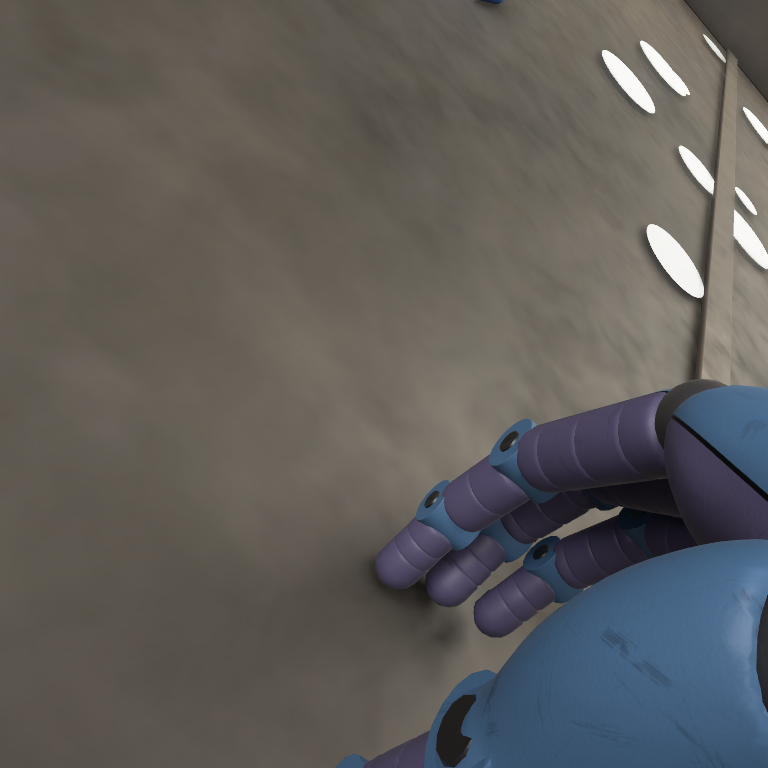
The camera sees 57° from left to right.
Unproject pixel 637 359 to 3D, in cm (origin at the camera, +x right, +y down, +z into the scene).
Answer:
(14.5, -1.4, 40.4)

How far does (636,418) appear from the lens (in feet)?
0.450

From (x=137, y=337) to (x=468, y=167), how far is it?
247 millimetres

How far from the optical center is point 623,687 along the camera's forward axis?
0.084 metres

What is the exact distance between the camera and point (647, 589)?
87mm

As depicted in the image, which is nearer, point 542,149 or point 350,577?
point 350,577

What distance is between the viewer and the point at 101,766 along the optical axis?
14.2cm

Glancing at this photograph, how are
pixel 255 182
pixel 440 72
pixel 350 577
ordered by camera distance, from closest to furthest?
pixel 350 577
pixel 255 182
pixel 440 72

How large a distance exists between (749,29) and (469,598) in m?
1.523

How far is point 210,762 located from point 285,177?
0.206 metres

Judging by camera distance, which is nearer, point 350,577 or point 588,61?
point 350,577

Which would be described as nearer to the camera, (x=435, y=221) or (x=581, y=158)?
(x=435, y=221)

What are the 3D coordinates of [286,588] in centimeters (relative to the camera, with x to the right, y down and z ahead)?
(-2.6, 5.4, 18.9)

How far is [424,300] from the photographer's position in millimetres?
298

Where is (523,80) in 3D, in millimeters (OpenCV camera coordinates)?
(103, -224, 524)

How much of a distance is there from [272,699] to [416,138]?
28.6cm

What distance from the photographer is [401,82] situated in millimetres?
390

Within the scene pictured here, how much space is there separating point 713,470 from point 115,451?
0.451ft

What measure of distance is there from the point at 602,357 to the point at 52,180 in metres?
0.276

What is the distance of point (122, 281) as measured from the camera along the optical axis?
205 mm

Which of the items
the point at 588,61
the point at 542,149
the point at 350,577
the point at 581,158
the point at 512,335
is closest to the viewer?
the point at 350,577

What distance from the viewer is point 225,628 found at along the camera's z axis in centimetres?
17.3

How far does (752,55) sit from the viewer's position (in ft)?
4.548
